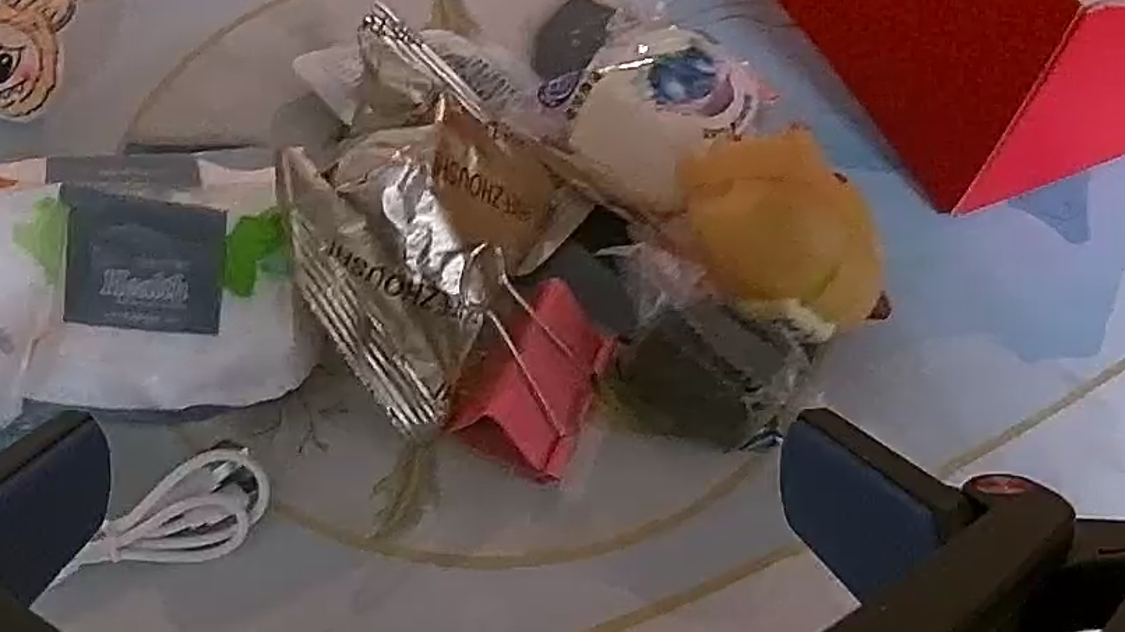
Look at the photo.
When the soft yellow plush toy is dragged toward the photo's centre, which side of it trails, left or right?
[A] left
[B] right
B
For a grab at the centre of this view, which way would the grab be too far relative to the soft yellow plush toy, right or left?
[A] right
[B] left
B
